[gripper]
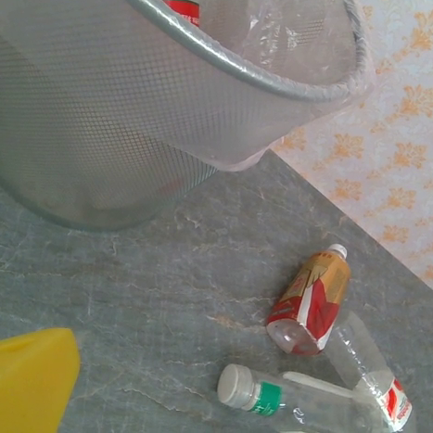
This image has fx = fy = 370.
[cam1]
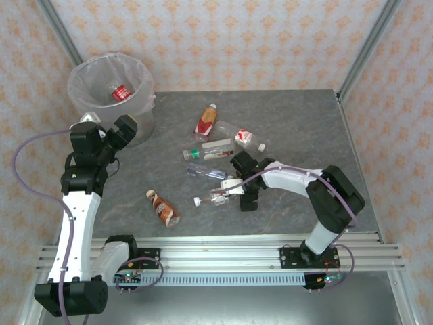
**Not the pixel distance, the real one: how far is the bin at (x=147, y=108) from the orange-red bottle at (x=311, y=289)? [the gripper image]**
It's about 12.9 inches.

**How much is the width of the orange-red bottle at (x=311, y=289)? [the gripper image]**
I'd estimate 2.9 inches.

